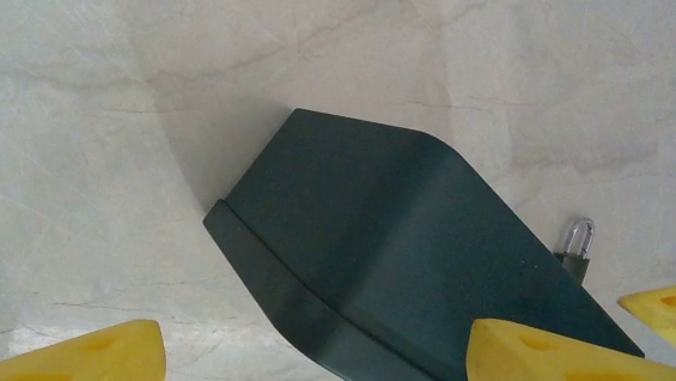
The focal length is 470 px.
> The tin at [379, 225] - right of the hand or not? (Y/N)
Y
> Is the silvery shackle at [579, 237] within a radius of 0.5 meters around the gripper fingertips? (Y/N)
Y
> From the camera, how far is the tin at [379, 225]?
0.141 meters or so.
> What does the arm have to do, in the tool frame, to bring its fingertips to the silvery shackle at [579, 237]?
You'd move 0.208 meters to the right, 0.137 meters down and 0.235 meters forward.
